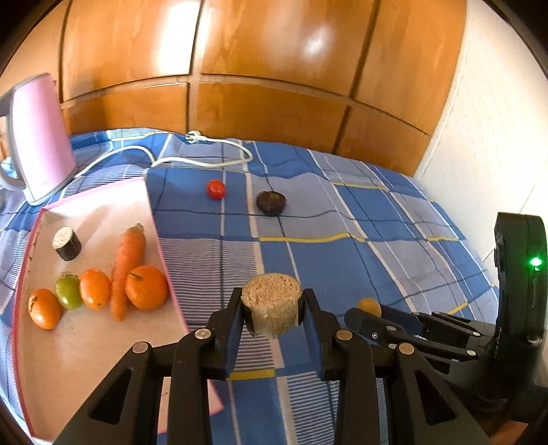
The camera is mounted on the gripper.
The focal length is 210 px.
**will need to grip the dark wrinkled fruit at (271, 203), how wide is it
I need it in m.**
Close to 0.040 m.

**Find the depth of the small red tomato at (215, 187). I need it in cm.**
I'd estimate 28.2 cm.

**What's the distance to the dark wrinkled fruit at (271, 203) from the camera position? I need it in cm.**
Depth: 28.0 cm.

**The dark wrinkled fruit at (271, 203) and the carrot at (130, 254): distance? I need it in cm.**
Around 18.5 cm.

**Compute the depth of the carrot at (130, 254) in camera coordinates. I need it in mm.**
Estimated at 165 mm.

